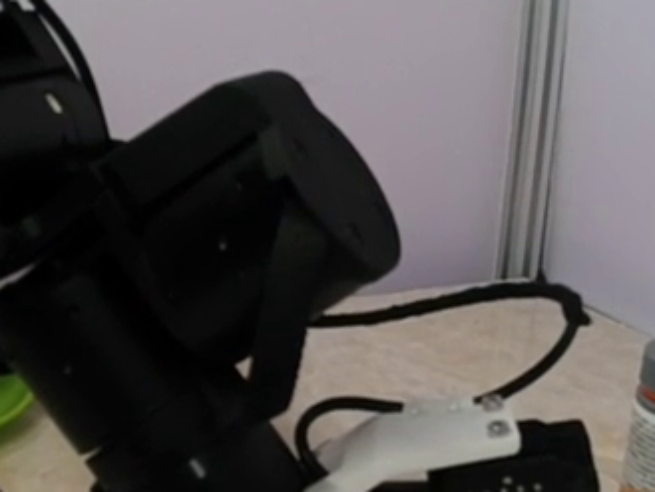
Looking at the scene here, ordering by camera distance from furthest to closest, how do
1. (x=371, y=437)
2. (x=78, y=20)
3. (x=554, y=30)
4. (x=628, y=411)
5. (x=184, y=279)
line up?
(x=554, y=30)
(x=78, y=20)
(x=628, y=411)
(x=371, y=437)
(x=184, y=279)

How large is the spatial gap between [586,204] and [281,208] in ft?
2.340

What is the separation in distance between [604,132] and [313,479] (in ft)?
2.167

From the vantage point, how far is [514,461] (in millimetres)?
301

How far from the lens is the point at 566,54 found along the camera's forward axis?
93.8 cm

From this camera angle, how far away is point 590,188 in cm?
92.5

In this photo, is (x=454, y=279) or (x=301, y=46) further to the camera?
(x=454, y=279)

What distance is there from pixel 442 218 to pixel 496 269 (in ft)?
0.298

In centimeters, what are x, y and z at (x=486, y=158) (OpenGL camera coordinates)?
(15.3, 8.4, -97.1)

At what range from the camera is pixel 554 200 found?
0.974 meters

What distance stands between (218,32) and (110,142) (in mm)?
493

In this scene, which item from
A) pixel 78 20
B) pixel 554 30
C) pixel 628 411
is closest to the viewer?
pixel 628 411

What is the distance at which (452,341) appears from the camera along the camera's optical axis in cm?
77.8

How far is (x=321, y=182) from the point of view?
273 mm

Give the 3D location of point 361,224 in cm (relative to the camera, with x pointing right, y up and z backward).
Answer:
(0.9, 0.6, -28.0)

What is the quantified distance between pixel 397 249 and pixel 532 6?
70.5 cm

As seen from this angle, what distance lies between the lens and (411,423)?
31.3cm

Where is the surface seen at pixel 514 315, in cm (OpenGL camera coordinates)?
(15.7, -5.8, -84.6)

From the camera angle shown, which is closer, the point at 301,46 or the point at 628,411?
the point at 628,411

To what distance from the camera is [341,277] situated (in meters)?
0.267

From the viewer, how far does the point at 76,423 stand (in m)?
0.295

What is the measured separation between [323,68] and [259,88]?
0.595 metres

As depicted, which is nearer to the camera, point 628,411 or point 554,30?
point 628,411
